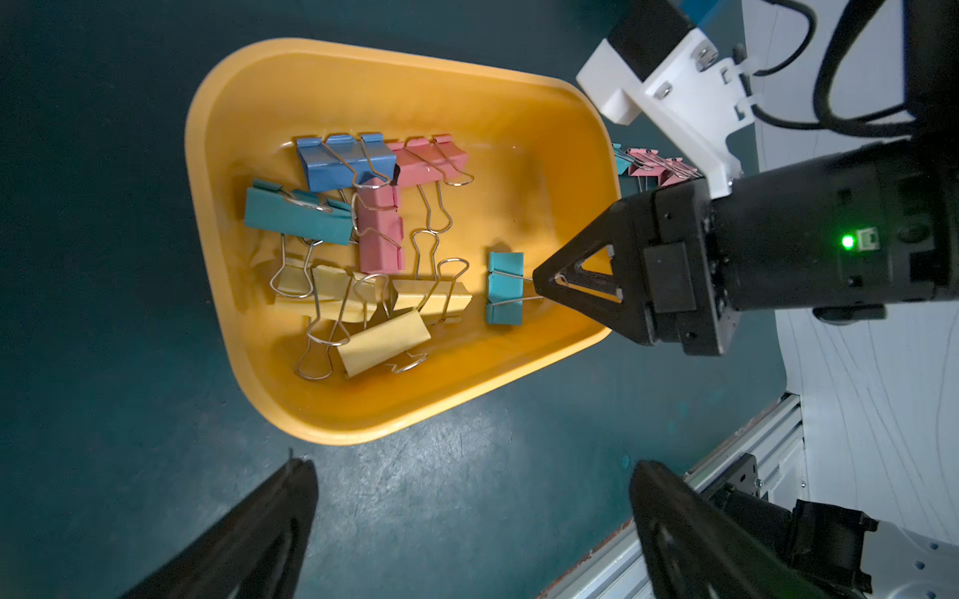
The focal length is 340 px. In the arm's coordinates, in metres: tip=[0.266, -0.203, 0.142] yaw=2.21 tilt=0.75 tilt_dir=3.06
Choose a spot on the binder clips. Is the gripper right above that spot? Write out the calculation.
Binder clips: pixel (379, 228)
Going straight down, the gripper lands at: (400, 420)
Gap right in the image ≈ 0.002 m
Gap up in the image ≈ 0.091 m
Image right, in the arm's axes = (cos(yaw), sin(yaw)) = (cos(2.21), sin(2.21)) = (-0.597, 0.803)
Image up, in the arm's axes = (-sin(yaw), cos(yaw)) = (-0.803, -0.597)
Move = gap right * image right + gap up * image up = 0.002 * (-0.597, 0.803) + 0.091 * (-0.803, -0.597) = (-0.074, -0.053) m
New position = tip + move = (0.266, -0.203) + (-0.074, -0.053) = (0.192, -0.256) m
Length of the move = sqrt((-0.074)^2 + (-0.053)^2) = 0.091 m
Lined up (within 0.02 m)? 0.091 >= 0.02, so no
